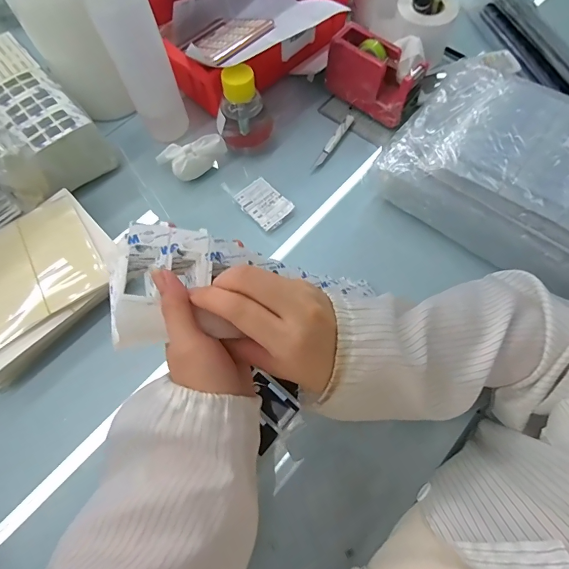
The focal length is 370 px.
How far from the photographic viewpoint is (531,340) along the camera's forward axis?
300 millimetres

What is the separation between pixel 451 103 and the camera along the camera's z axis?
1.457 ft

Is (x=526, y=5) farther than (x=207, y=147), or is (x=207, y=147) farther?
(x=526, y=5)

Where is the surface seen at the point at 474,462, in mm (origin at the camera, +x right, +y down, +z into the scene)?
(159, 149, 310)

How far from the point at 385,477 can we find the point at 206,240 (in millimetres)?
351

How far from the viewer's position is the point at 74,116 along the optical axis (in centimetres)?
45.1

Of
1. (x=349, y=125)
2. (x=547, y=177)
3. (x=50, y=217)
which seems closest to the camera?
(x=547, y=177)

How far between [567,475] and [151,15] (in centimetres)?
55.5

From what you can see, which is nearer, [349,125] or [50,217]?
[50,217]

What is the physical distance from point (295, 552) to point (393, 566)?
0.499 feet

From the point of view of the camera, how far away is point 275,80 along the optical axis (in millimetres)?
570

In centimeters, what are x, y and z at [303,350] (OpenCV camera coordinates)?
(1.2, 4.0, 22.7)

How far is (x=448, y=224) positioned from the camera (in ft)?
1.43

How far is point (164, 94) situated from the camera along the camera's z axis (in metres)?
0.47

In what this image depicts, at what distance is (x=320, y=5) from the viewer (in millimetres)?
470

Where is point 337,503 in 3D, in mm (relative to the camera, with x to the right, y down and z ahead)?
(60, 250, 421)

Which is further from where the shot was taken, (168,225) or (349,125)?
(349,125)

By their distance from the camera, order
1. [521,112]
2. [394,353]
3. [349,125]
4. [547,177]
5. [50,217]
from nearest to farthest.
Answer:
[394,353], [547,177], [521,112], [50,217], [349,125]

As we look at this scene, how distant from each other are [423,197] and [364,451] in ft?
1.02

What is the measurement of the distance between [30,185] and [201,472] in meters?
0.41

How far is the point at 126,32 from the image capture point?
1.301 feet

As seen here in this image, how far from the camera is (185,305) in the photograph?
0.797 ft

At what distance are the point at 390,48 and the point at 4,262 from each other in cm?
61.0
